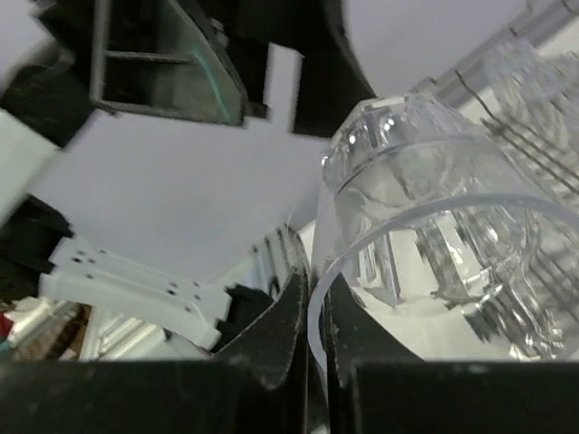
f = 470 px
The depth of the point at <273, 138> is 80 centimetres.
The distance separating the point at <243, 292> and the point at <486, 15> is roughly 58 centimetres.
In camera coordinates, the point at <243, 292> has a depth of 58 centimetres.
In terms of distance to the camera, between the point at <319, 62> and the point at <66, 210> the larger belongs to the point at <66, 210>.
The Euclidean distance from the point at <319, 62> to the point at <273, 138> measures 53 centimetres.
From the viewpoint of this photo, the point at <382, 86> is 77 centimetres away.
